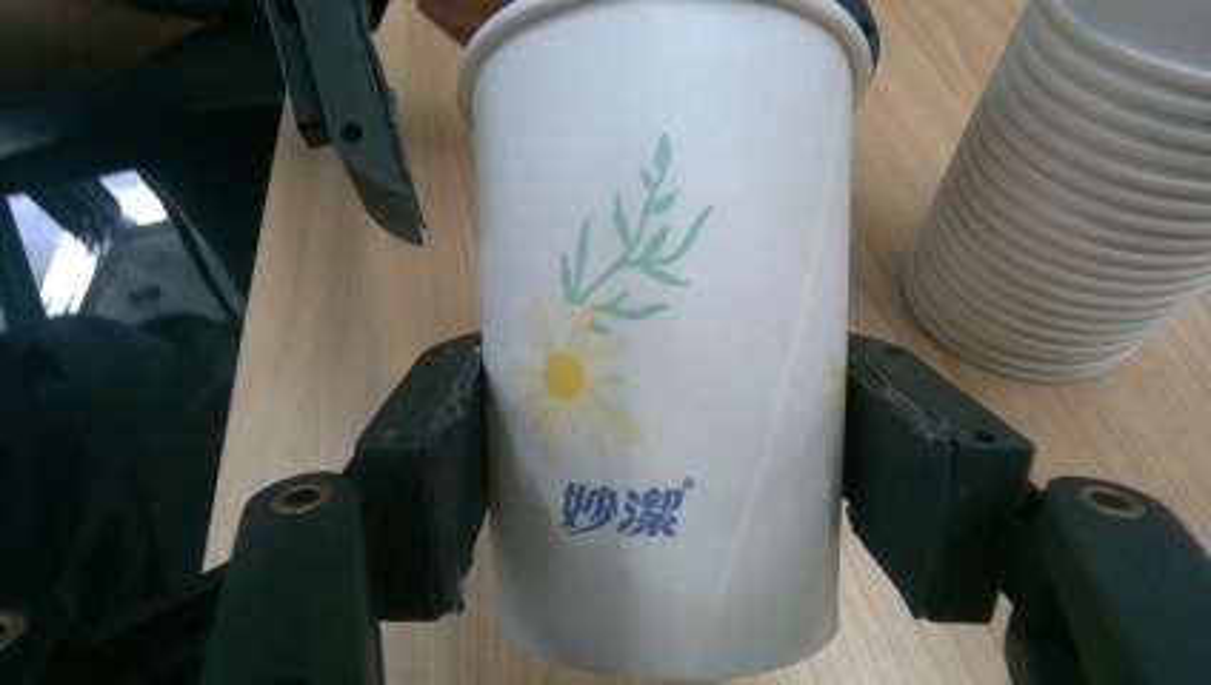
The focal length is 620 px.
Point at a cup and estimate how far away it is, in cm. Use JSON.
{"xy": [658, 109], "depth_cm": 7.1}
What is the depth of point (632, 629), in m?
0.077
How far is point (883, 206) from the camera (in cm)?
24.0
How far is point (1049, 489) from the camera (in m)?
0.066
